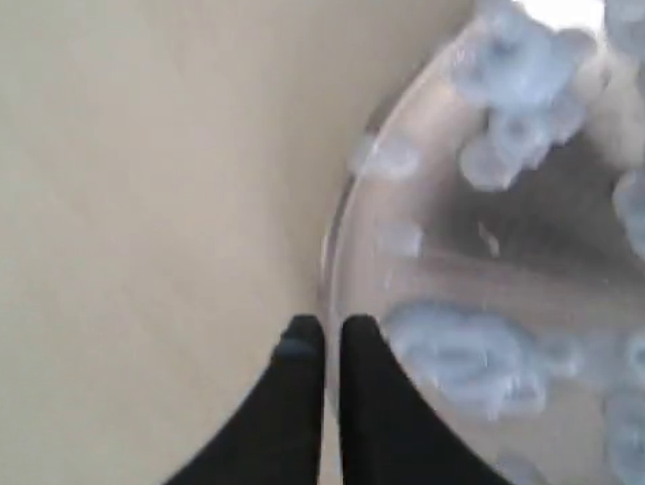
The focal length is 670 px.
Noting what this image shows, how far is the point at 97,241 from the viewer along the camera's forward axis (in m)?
0.198

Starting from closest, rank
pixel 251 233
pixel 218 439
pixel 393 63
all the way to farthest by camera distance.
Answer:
pixel 218 439 → pixel 393 63 → pixel 251 233

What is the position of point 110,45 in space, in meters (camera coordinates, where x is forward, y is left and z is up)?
(0.186, 0.059, 0.055)

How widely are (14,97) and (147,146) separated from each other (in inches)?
1.74

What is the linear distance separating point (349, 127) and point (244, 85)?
3.1 centimetres

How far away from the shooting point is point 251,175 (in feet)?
0.590

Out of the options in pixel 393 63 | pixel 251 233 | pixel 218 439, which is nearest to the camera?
pixel 218 439

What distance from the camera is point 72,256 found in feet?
0.660

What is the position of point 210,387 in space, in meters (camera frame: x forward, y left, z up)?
(0.198, 0.032, -0.041)

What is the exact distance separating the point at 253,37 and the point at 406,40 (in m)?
0.041

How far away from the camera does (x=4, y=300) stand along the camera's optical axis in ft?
0.692

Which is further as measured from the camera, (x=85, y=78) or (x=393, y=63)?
(x=85, y=78)

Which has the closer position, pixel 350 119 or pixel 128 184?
pixel 350 119

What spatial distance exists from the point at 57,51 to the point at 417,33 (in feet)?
0.339

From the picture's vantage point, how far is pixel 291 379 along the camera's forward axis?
0.094 meters

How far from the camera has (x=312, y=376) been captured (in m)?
0.095

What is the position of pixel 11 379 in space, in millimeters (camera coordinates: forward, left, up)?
(216, 95, -41)

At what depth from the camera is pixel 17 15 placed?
0.623ft

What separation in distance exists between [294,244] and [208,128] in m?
0.039

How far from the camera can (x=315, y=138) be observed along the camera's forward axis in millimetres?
171

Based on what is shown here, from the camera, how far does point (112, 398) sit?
20.7 centimetres

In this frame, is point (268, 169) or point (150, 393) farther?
point (150, 393)

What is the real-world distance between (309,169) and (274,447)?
0.104 metres
